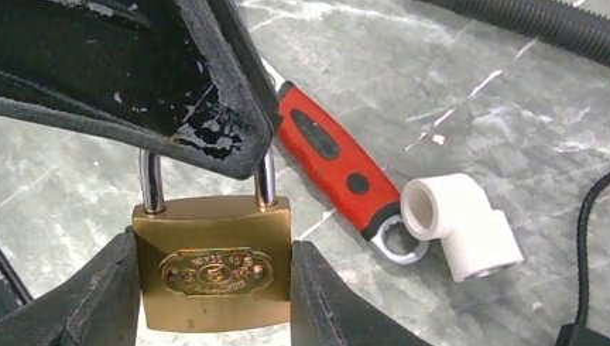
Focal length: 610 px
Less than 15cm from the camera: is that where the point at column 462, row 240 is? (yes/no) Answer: No
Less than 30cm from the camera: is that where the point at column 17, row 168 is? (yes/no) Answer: No
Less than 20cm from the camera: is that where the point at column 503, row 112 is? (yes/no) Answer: No
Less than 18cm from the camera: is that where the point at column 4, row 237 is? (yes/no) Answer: No
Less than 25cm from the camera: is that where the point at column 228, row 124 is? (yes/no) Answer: Yes
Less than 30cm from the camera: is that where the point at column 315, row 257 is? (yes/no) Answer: Yes
